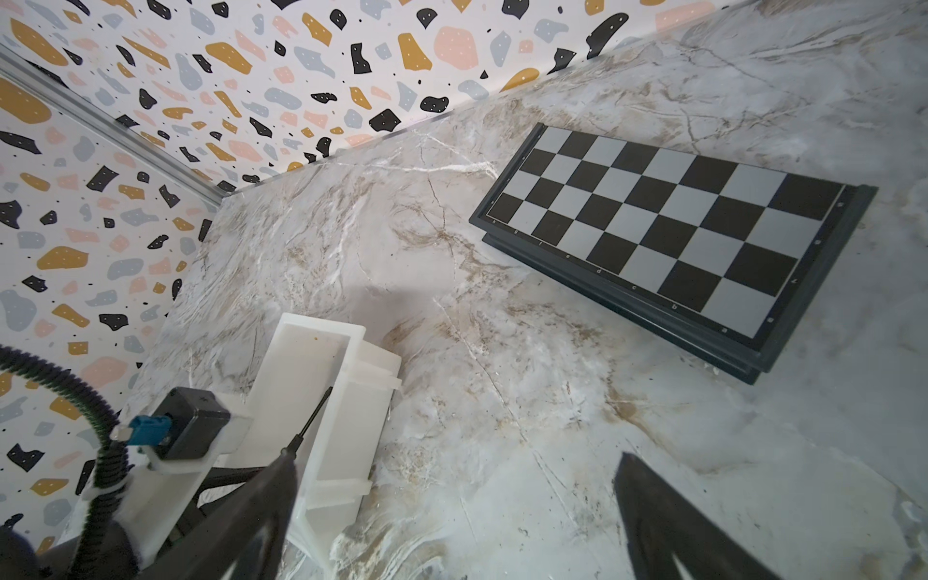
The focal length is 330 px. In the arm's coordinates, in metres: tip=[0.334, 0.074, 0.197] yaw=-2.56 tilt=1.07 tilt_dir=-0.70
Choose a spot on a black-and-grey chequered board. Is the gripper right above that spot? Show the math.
Black-and-grey chequered board: at (701, 228)
Spot straight below the gripper: (574, 487)
Gap right in the picture ~ 0.119 m
Gap up in the picture ~ 0.147 m
Picture right, in the arm's axes = (cos(yaw), sin(yaw)) = (cos(-2.56), sin(-2.56)) = (-0.836, -0.549)
Picture up, in the arm's axes = (-sin(yaw), cos(yaw)) = (0.549, -0.836)
Move = gap right * picture right + gap up * picture up = 0.119 * (-0.836, -0.549) + 0.147 * (0.549, -0.836) = (-0.019, -0.188) m
New position = tip + move = (0.334, 0.074) + (-0.019, -0.188) = (0.315, -0.114) m
Length of the move = sqrt((-0.019)**2 + (-0.188)**2) = 0.189 m
Lined up (within 0.02 m)? 0.189 >= 0.02, so no
